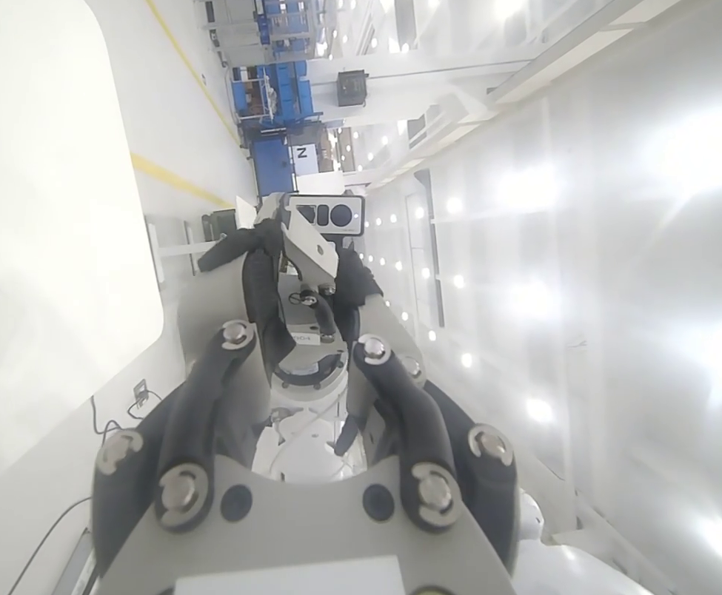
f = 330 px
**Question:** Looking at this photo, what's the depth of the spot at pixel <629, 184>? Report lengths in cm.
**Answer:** 424

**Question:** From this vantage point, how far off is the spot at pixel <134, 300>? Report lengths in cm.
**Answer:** 53

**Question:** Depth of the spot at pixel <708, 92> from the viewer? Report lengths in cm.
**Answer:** 358

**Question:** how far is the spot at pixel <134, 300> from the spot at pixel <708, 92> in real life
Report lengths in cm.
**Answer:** 525

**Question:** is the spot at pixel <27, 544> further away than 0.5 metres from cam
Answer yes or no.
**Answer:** Yes

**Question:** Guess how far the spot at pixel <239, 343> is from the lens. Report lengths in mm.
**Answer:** 92

